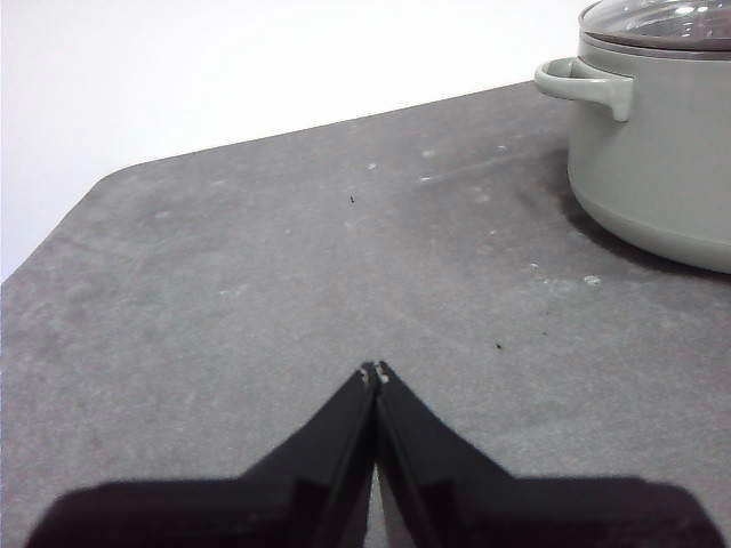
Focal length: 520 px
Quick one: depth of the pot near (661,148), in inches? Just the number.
11.4
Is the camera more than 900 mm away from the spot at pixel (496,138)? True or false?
False.
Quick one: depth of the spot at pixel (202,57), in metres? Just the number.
0.697
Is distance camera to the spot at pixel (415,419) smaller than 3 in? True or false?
False.
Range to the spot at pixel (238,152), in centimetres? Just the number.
72.2
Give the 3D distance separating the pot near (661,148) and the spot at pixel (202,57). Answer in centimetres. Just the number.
60.5
